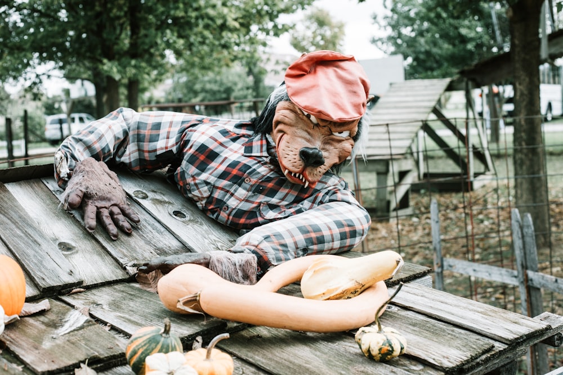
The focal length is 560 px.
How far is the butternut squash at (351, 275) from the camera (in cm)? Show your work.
Opposite edges: (300, 281), (399, 269)
Physical span ≈ 34.7 cm
Apparent span = sqrt((399 - 300)^2 + (281 - 269)^2) = 100 px
Depth = focal length * physical span / apparent span = 560 * 34.7 / 100 = 194.3 cm
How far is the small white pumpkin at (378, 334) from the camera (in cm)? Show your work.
Opposite edges: (402, 285), (354, 339)
Physical span ≈ 20.3 cm
Apparent span = sqrt((402 - 354)^2 + (339 - 285)^2) = 72 px
Depth = focal length * physical span / apparent span = 560 * 20.3 / 72 = 157.9 cm
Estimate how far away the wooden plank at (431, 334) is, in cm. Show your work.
Opposite edges: (382, 314), (487, 352)
Physical span ≈ 34.5 cm
Apparent span = sqrt((487 - 382)^2 + (352 - 314)^2) = 112 px
Depth = focal length * physical span / apparent span = 560 * 34.5 / 112 = 172.5 cm
